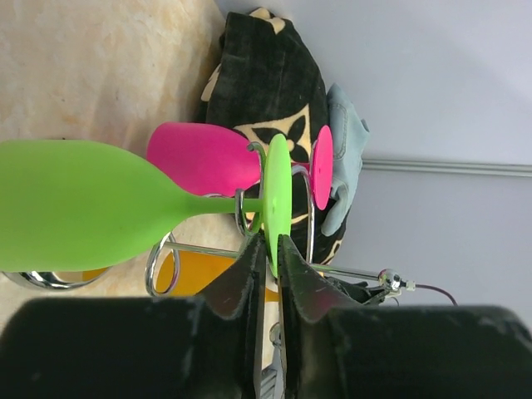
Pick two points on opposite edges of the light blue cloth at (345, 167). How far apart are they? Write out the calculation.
Actual size ≈ 23.0 cm
Edges: (343, 218), (348, 98)
Size in the image = sqrt((348 - 343)^2 + (218 - 98)^2) = 120 px
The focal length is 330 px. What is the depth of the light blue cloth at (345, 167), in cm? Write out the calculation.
Depth = focal length * actual size / size in the image = 330 * 23.0 / 120 = 63.2 cm
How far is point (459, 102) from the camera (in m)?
0.737
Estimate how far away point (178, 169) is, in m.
0.305
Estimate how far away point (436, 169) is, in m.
1.060
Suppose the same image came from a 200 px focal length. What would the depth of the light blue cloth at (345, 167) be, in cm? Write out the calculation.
Depth = focal length * actual size / size in the image = 200 * 23.0 / 120 = 38.3 cm
